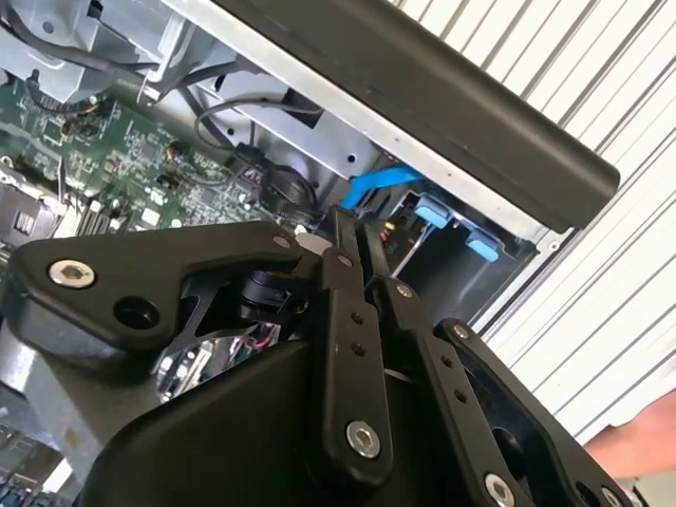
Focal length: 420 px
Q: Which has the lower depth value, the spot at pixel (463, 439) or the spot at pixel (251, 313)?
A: the spot at pixel (463, 439)
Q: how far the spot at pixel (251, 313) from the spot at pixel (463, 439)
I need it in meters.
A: about 0.061 m
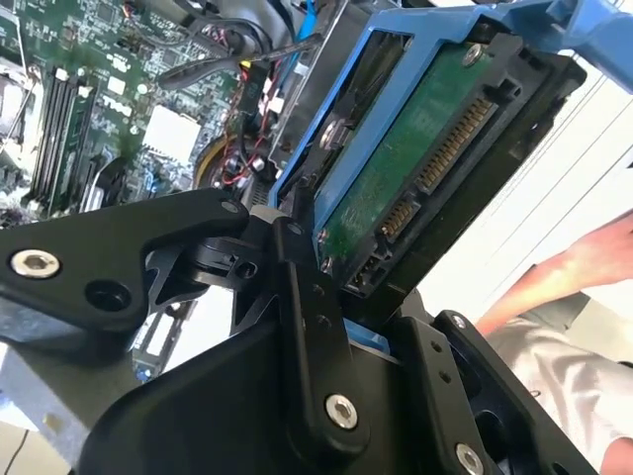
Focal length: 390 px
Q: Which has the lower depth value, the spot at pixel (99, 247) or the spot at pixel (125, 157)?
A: the spot at pixel (99, 247)
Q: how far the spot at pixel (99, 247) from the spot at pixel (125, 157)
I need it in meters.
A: about 0.358 m
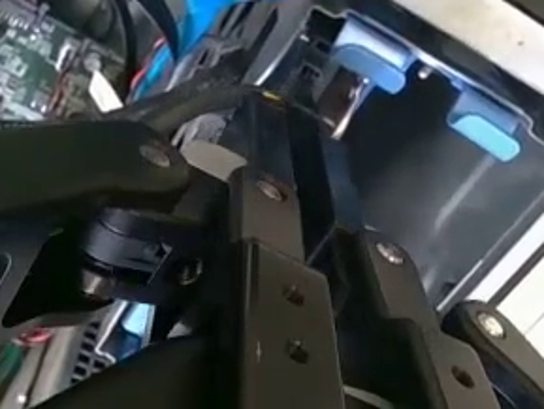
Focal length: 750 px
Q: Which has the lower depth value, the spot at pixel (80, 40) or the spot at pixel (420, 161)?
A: the spot at pixel (420, 161)
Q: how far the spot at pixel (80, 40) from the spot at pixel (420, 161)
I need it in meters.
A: about 0.147 m
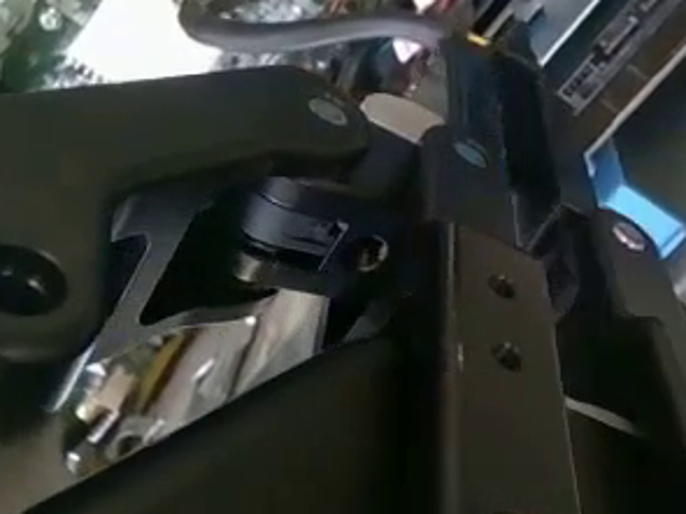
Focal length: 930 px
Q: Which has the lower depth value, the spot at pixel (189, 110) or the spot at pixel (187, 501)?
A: the spot at pixel (187, 501)
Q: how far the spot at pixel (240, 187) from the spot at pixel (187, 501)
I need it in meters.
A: about 0.042 m
